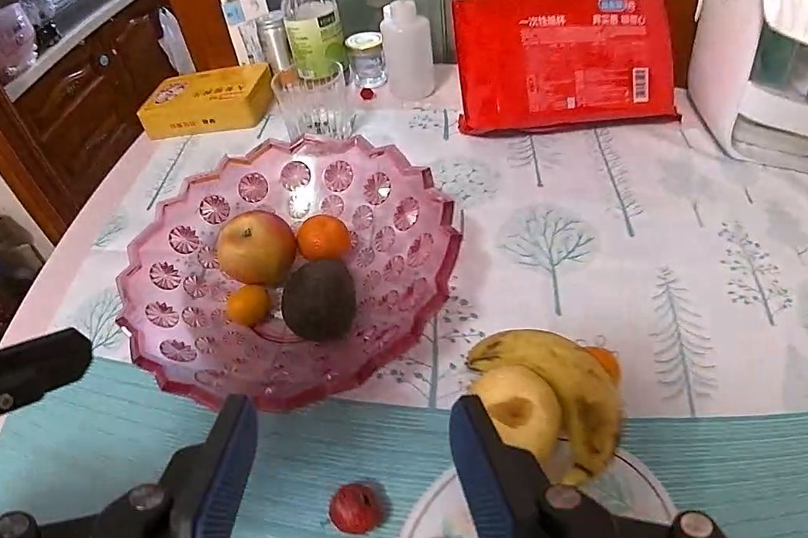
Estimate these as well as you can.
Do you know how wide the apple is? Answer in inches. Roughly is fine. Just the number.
3

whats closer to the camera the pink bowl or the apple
pink bowl

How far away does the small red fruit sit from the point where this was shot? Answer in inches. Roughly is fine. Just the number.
10

